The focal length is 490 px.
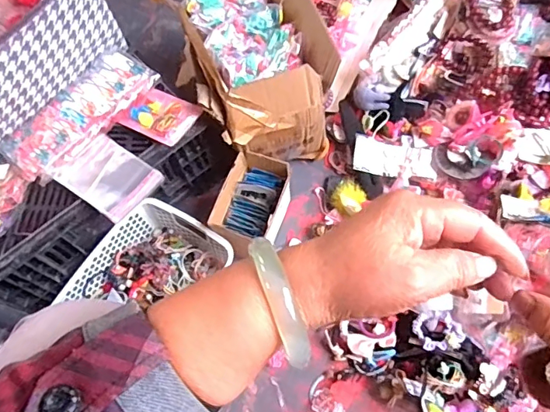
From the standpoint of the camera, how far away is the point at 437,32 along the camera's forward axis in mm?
902

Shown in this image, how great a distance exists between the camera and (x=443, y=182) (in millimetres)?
855

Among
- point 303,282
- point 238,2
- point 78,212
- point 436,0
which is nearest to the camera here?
point 303,282

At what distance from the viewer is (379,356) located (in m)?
0.745

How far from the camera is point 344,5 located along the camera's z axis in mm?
1009

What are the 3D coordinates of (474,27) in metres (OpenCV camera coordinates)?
(0.353, -0.317, 0.847)

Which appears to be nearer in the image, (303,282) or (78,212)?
(303,282)

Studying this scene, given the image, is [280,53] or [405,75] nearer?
[280,53]

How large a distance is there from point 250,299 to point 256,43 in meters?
0.597

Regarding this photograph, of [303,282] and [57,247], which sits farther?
[57,247]

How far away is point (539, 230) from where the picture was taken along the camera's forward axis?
0.717 meters

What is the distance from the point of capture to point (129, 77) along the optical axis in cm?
71.5

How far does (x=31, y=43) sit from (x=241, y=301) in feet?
1.775

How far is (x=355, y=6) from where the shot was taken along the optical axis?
0.999m

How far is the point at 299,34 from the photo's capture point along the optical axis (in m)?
0.739

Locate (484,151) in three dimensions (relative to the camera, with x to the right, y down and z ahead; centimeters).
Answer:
(36.8, -9.6, 84.5)

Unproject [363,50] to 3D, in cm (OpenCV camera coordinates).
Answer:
(17.5, -30.8, 95.4)

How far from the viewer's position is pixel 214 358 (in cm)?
25.2

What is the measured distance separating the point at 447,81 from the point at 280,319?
757mm

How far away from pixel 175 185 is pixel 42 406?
62.3cm

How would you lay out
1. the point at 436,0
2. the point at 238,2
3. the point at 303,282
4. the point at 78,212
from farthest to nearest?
the point at 436,0
the point at 238,2
the point at 78,212
the point at 303,282

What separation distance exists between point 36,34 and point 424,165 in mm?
632

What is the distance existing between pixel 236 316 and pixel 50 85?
1.943ft
